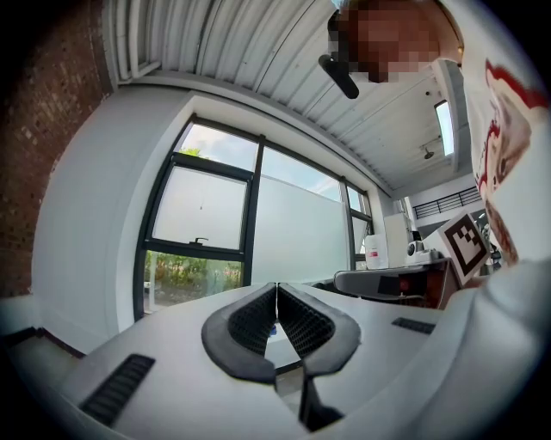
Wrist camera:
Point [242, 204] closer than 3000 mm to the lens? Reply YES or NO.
YES
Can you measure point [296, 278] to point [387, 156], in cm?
Around 283.9 cm, point to point.
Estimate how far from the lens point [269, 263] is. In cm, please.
Its depth is about 131.0 cm.
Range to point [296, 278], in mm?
I'd estimate 1417 mm.
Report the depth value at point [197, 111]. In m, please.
It's roughly 1.157 m from the lens.
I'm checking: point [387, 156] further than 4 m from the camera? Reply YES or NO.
NO
